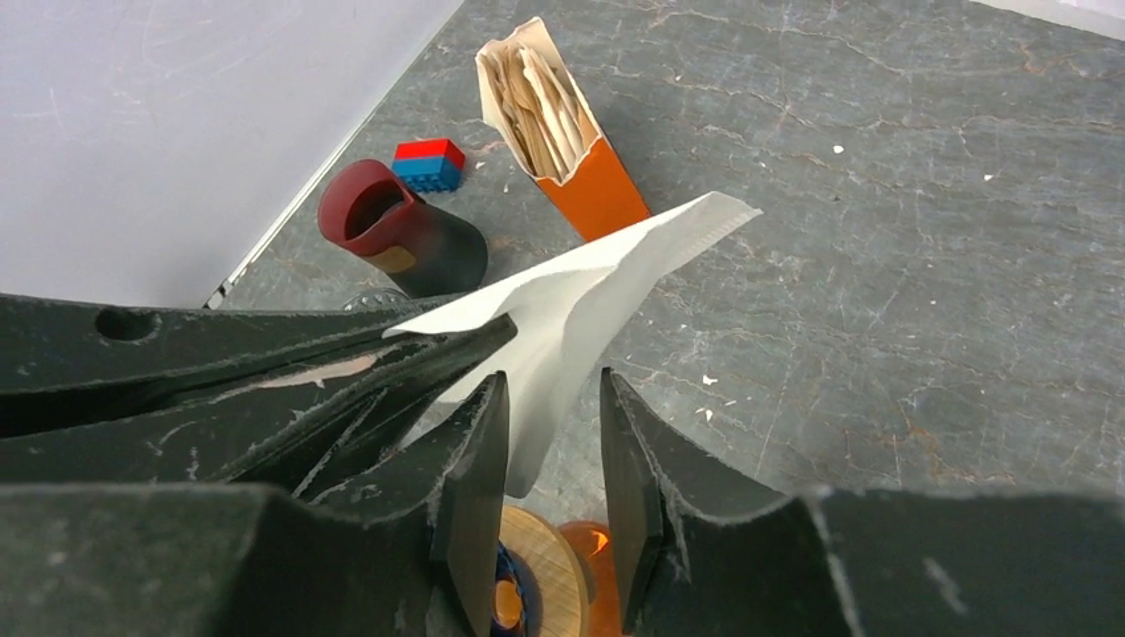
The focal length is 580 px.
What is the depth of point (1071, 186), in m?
0.367
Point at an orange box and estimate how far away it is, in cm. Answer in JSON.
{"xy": [596, 198], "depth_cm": 40.6}
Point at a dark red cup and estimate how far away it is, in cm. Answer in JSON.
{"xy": [439, 271], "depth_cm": 48.8}
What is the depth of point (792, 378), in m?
0.397
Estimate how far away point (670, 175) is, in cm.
48.5
